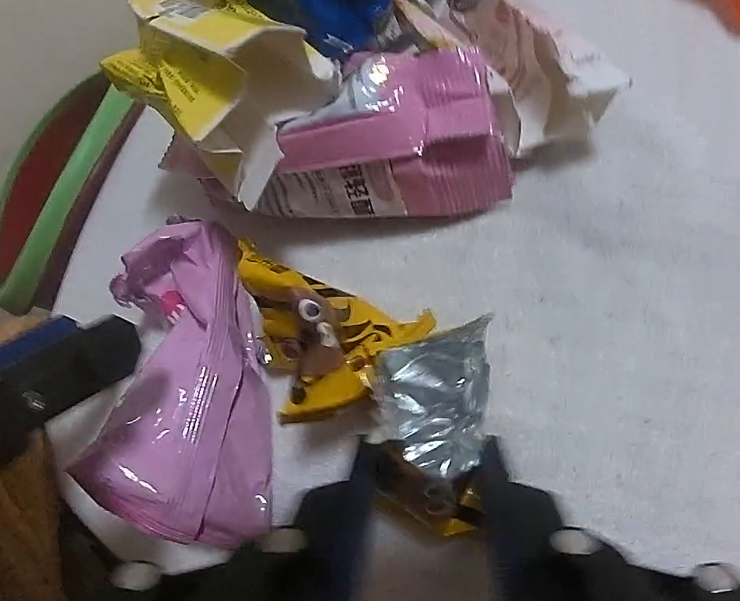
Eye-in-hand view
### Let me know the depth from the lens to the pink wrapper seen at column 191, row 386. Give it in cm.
It's about 14.1 cm away.

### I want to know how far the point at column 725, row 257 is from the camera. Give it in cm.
About 11.1 cm.

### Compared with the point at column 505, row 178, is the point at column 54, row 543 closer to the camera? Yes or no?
No

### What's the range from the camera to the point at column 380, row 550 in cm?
The camera is 13.1 cm from the point at column 380, row 550.

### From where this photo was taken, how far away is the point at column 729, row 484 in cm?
About 9.2 cm.

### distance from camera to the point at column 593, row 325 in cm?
Somewhere near 12.5 cm.

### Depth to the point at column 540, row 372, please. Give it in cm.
Estimated at 12.7 cm.

